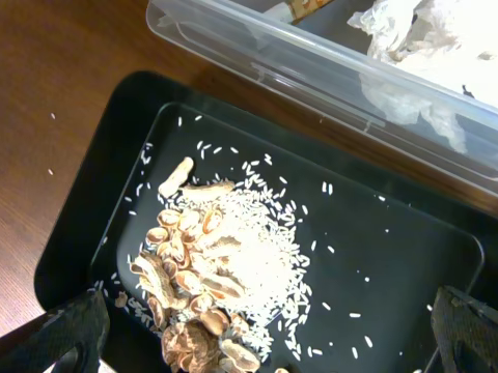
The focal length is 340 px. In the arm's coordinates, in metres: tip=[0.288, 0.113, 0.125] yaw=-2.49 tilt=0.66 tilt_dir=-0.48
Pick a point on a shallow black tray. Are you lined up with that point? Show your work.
Shallow black tray: at (413, 241)
Where the gripper would land if it went straight down: (334, 265)
Gap right in the image ~ 0.048 m
Gap up in the image ~ 0.015 m
Image right, in the arm's axes = (cos(yaw), sin(yaw)) = (cos(-2.49), sin(-2.49)) = (-0.795, -0.606)
Image up, in the arm's axes = (-sin(yaw), cos(yaw)) = (0.606, -0.795)
Move = gap right * image right + gap up * image up = 0.048 * (-0.795, -0.606) + 0.015 * (0.606, -0.795) = (-0.029, -0.041) m
New position = tip + move = (0.288, 0.113) + (-0.029, -0.041) = (0.259, 0.072) m
Distance to move = sqrt((-0.029)**2 + (-0.041)**2) = 0.050 m
Lined up (within 0.02 m)? 0.050 >= 0.02, so no
